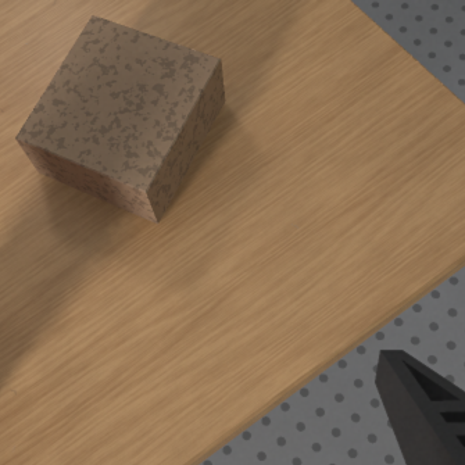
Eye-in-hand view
Is the closest approach of the TCP's axis to point (70, 147) within 36 mm? Yes or no?
Answer:
No
Compute the depth of the box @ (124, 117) in camera coordinates. Use mm.
Answer:
353 mm
Fingertips: closer than 520 mm to point (28, 213)? Yes or no?
Answer:
Yes
